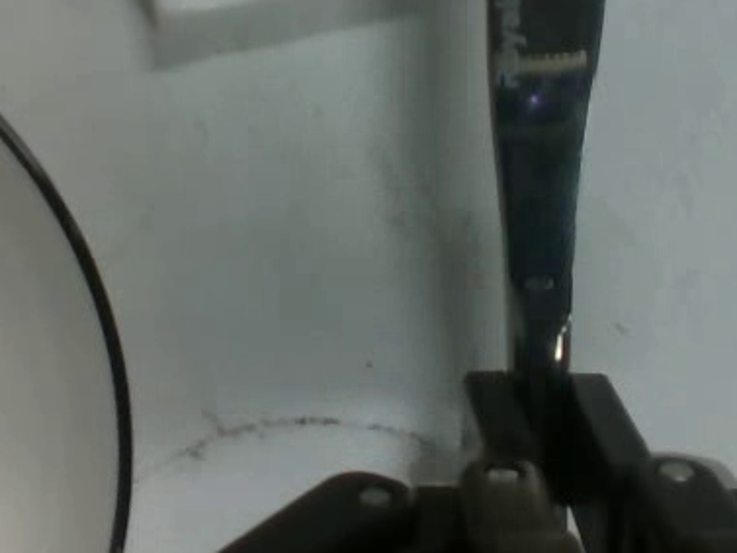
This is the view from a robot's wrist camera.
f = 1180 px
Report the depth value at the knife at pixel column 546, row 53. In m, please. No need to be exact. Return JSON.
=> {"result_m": 0.18}
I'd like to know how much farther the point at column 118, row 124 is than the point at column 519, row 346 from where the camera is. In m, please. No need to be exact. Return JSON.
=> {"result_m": 0.04}
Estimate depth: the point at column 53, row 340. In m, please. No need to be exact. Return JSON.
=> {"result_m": 0.22}
